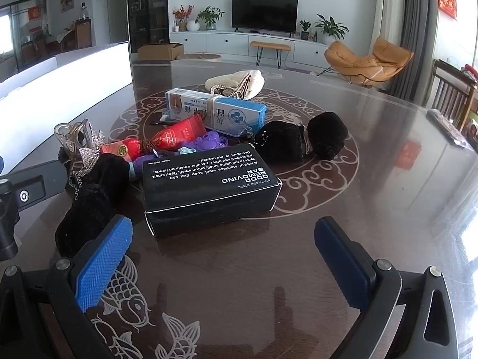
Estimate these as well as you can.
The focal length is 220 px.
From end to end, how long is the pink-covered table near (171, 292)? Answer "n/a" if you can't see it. n/a
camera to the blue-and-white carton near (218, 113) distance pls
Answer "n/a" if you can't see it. Roughly 9.6 inches from the viewpoint.
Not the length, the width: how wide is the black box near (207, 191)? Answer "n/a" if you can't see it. It's about 2.3 inches across.
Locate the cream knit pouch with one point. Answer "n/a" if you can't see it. (239, 83)
